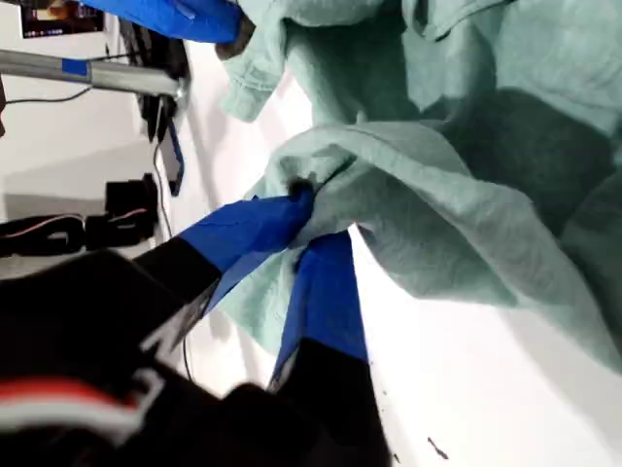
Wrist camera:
Q: How far would I have to move to get from point [65, 192] to point [33, 63] in a straight line? [cm] Reply in plain English.
A: Best guess: 64.0 cm.
Q: From this vantage point, how far off is point [66, 152]? [cm] Reply in plain English.
A: It's 105.8 cm away.
Q: At what distance from the camera does point [65, 192] appear? [cm] Reply in plain English.
A: Approximately 107.7 cm.
Q: As seen in the photo, which lies farther from the camera: point [86, 163] or point [33, 63]? Reply in plain English.
A: Point [86, 163] sits farther back.
Q: What's the straight distance from point [66, 151] over to point [66, 152]? [cm] Reply in plain English.
A: The distance is about 0.2 cm.
Q: How far apart are point [73, 176] and point [115, 149] in real space, point to point? [cm] Reply in plain English.
A: About 10.9 cm apart.
Q: Please report the distance between the lens and point [115, 149]. [cm] Reply in plain English.
A: Roughly 108.9 cm.
Q: What distance is point [73, 176] from the camera at? [cm] Reply in plain English.
A: About 107.5 cm from the camera.
